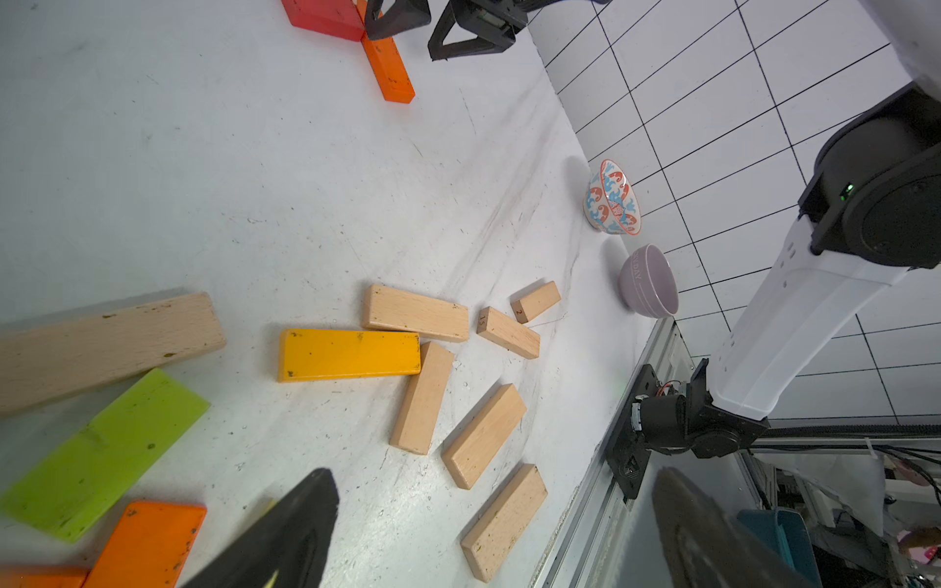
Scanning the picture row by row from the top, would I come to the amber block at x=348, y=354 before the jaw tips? Yes.
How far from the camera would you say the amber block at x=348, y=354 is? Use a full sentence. The distance between the camera and the amber block at x=348, y=354 comes out to 8.6 inches.
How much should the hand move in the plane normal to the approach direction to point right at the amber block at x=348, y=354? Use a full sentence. Aligning the claw with the amber block at x=348, y=354 in the gripper frame takes 3.6 inches to the left and 1.7 inches down.
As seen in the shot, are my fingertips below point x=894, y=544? No.
